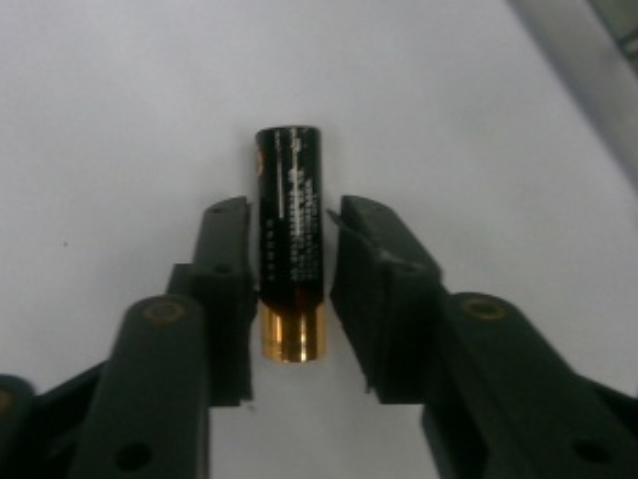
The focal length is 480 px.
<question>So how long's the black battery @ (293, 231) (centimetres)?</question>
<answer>Looks like 4.8 centimetres.</answer>
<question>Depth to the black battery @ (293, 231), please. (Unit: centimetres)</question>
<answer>The black battery @ (293, 231) sits about 8.7 centimetres away.</answer>
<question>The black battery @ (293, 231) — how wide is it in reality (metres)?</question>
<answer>0.011 metres, roughly.</answer>
